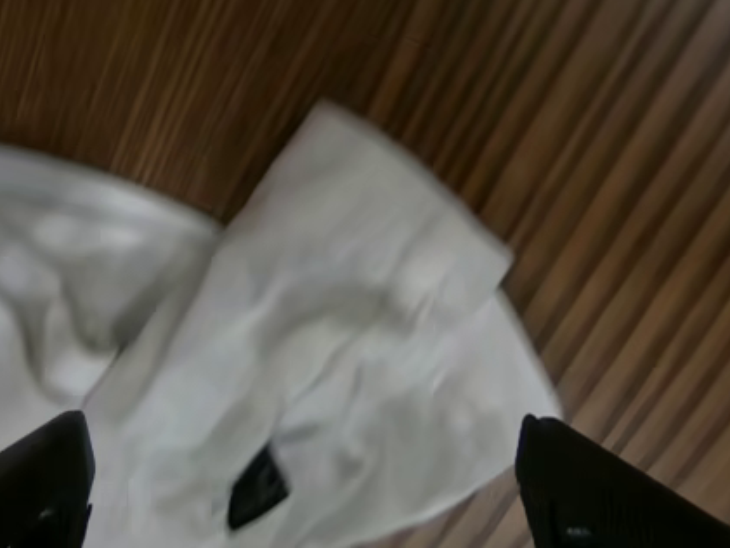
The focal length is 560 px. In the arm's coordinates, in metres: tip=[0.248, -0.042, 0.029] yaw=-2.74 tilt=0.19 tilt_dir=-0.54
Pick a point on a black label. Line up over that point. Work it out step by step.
Black label: at (259, 493)
Spot straight below the gripper: (328, 381)
Error right in the image ≈ -0.015 m
Error up in the image ≈ -0.027 m
Image right, in the arm's axes = (cos(yaw), sin(yaw)) = (cos(-2.74), sin(-2.74)) = (-0.920, -0.391)
Image up, in the arm's axes = (-sin(yaw), cos(yaw)) = (0.391, -0.920)
Move = error right * image right + error up * image up = -0.015 * (-0.920, -0.391) + (-0.027) * (0.391, -0.920) = (0.003, 0.031) m
Goal = tip + move = (0.248, -0.042) + (0.003, 0.031) = (0.251, -0.011) m
Length of the move = sqrt(0.003^2 + 0.031^2) = 0.031 m
Already lined up (within 0.02 m)? 0.031 >= 0.02, so no
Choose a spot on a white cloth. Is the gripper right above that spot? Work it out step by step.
White cloth: at (4, 290)
Spot straight below the gripper: (328, 381)
Error right in the image ≈ -0.077 m
Error up in the image ≈ 0.011 m
Image right, in the arm's axes = (cos(yaw), sin(yaw)) = (cos(-2.74), sin(-2.74)) = (-0.920, -0.391)
Image up, in the arm's axes = (-sin(yaw), cos(yaw)) = (0.391, -0.920)
Move = error right * image right + error up * image up = -0.077 * (-0.920, -0.391) + 0.011 * (0.391, -0.920) = (0.075, 0.020) m
Goal = tip + move = (0.248, -0.042) + (0.075, 0.020) = (0.323, -0.022) m
Length of the move = sqrt(0.075^2 + 0.020^2) = 0.078 m
Lined up (within 0.02 m)? 0.078 >= 0.02, so no
